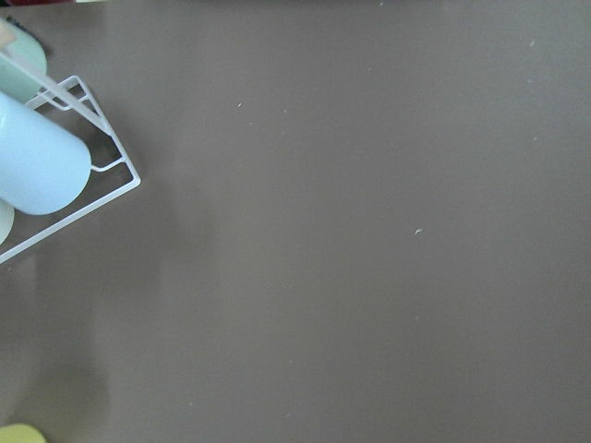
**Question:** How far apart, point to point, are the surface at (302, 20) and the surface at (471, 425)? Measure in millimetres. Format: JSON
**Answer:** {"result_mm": 439}

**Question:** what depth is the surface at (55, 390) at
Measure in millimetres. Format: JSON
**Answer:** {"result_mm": 405}

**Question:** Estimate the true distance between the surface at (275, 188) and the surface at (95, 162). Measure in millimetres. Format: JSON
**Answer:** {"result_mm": 189}

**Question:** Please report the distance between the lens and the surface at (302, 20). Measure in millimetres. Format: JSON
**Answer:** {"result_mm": 463}

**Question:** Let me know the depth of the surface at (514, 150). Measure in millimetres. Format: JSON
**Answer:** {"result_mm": 435}

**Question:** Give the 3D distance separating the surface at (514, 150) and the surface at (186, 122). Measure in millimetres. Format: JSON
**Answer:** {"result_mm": 337}

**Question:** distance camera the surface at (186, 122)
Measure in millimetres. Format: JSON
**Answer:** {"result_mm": 446}

